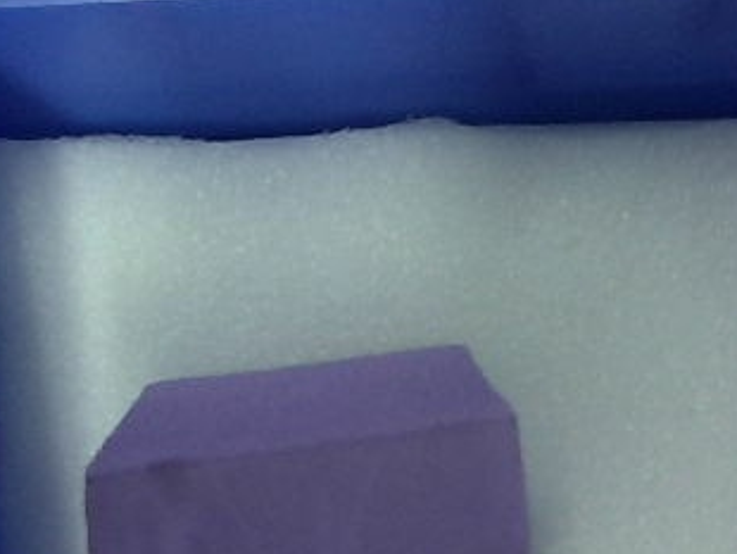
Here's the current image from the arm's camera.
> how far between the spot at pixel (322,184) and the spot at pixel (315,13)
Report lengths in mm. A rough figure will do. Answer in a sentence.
Measured in 3D, the distance from the spot at pixel (322,184) to the spot at pixel (315,13) is 40 millimetres.
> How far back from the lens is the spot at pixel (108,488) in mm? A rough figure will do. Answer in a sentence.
The camera sees the spot at pixel (108,488) at a depth of 149 millimetres.
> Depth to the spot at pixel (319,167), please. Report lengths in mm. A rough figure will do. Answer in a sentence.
The camera sees the spot at pixel (319,167) at a depth of 203 millimetres.
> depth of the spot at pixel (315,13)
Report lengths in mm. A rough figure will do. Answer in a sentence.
The spot at pixel (315,13) lies at roughly 171 millimetres from the camera.
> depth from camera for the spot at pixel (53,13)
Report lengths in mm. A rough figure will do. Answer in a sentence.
The camera is separated from the spot at pixel (53,13) by 167 millimetres.
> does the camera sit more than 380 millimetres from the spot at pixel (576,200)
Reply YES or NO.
NO
